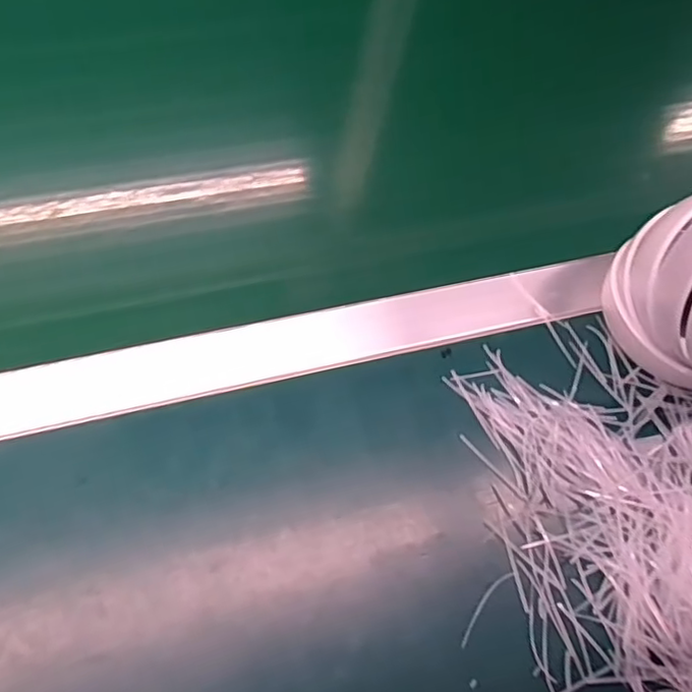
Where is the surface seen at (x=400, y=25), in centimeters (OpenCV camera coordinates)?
(6.8, -41.8, 80.3)

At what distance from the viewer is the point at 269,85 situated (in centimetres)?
97.5

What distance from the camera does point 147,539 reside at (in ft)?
1.113

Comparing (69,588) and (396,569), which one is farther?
(396,569)

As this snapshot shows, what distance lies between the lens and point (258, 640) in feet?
1.075

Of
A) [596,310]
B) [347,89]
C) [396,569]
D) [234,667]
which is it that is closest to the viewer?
[234,667]

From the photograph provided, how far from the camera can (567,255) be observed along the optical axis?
1337 millimetres

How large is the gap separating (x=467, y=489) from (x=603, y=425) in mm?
101

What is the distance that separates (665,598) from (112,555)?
11.93 inches

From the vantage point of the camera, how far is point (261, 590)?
1.107ft

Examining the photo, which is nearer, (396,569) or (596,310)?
(396,569)

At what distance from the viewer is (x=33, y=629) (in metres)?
0.310

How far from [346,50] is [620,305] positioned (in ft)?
2.005

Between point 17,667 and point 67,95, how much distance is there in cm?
97.9

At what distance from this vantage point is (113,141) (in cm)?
109.2

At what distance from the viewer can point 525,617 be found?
0.361m

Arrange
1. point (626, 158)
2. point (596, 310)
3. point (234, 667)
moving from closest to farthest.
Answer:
point (234, 667)
point (596, 310)
point (626, 158)

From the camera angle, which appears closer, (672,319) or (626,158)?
(672,319)

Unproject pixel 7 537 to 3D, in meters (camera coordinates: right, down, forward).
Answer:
(-0.181, 0.102, 0.324)

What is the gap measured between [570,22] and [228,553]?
112.3 centimetres

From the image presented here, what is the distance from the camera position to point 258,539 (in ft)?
1.146

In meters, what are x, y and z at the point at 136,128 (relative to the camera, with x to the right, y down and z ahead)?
(-0.383, -0.396, 1.083)

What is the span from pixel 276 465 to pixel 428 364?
116 mm
